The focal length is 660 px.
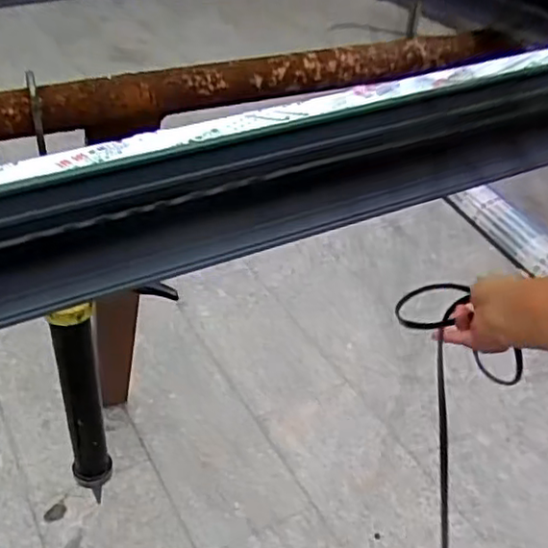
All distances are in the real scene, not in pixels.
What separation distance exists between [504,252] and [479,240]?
0.119 meters

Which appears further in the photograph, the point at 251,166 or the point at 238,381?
the point at 238,381

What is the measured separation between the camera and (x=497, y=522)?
5.008ft

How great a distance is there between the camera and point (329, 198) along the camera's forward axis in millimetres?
479

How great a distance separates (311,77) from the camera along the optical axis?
79.8 centimetres

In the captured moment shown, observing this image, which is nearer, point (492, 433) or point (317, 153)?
point (317, 153)

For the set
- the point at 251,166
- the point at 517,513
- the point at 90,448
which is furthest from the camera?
the point at 517,513

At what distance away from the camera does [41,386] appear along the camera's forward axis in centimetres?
179.4

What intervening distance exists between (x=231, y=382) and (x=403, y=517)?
2.088 feet

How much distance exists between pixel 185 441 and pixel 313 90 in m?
1.126

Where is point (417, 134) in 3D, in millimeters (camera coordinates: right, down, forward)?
(102, -100, 482)

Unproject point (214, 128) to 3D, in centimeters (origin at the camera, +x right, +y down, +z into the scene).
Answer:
(-3.8, -9.2, 41.9)

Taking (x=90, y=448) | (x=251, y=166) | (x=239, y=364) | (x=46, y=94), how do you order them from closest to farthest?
(x=251, y=166) < (x=46, y=94) < (x=90, y=448) < (x=239, y=364)

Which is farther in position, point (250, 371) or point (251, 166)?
point (250, 371)

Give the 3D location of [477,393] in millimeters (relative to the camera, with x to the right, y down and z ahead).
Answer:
(558, 330, 1823)

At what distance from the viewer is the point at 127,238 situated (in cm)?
40.9

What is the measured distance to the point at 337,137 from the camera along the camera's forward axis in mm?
459

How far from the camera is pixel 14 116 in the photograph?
2.156ft

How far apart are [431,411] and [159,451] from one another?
0.742m

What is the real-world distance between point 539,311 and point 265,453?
116.8cm

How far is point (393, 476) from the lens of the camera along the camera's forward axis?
1.613 meters

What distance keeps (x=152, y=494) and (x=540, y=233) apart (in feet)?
5.514

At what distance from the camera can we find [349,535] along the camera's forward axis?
4.827ft
